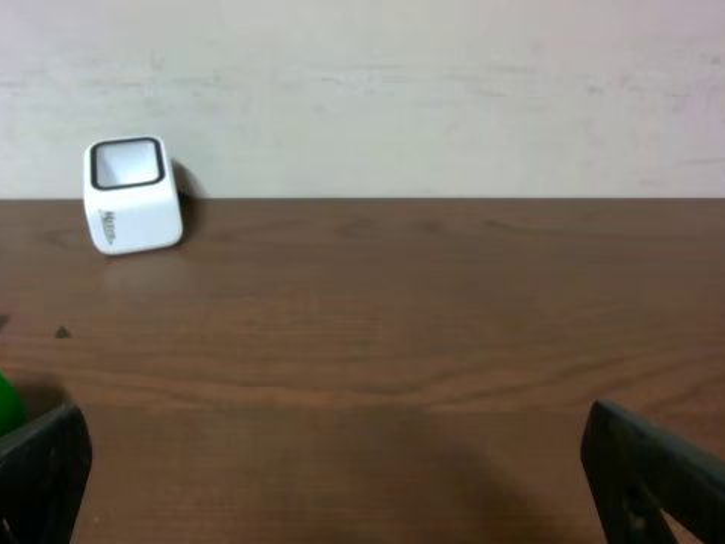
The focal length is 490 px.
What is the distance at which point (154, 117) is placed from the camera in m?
0.55

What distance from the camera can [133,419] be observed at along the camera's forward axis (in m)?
0.30

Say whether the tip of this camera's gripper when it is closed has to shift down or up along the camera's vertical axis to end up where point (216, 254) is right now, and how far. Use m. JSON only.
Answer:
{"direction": "up", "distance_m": 0.052}

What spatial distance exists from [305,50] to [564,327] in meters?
0.38

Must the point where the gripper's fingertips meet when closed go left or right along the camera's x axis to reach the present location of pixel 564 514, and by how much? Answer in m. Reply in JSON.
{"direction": "right", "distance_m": 0.111}

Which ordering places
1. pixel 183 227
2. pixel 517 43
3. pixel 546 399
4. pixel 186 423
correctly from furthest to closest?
1. pixel 517 43
2. pixel 183 227
3. pixel 546 399
4. pixel 186 423

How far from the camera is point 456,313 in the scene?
1.338 ft

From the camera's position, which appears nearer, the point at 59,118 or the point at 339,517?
the point at 339,517

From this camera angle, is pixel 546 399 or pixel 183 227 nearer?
pixel 546 399

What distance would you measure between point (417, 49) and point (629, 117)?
25.2 centimetres

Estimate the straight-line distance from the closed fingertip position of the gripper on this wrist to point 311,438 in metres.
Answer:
0.21

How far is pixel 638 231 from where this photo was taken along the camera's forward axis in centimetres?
54.0

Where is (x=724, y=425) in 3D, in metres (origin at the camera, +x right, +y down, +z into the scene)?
(0.223, 0.095, 0.317)

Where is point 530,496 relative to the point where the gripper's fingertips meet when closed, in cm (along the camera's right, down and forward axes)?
(9.6, 8.6, 17.3)

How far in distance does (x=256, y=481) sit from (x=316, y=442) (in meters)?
0.04

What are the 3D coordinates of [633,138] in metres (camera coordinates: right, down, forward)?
(0.309, -0.153, 0.579)

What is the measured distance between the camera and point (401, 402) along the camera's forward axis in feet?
1.06

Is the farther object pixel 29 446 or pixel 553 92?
pixel 553 92

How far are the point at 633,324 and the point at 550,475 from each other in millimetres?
178

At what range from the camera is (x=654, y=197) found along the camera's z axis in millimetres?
619

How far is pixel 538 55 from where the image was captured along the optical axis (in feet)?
1.73

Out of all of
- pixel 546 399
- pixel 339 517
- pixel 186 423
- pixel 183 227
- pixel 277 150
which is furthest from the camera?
pixel 277 150

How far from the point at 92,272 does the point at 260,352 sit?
211mm

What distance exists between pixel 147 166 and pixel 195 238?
87 mm

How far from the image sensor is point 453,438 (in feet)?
0.98

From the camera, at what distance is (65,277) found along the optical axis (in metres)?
0.44

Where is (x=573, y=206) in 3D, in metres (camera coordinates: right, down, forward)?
(0.248, -0.078, 0.596)
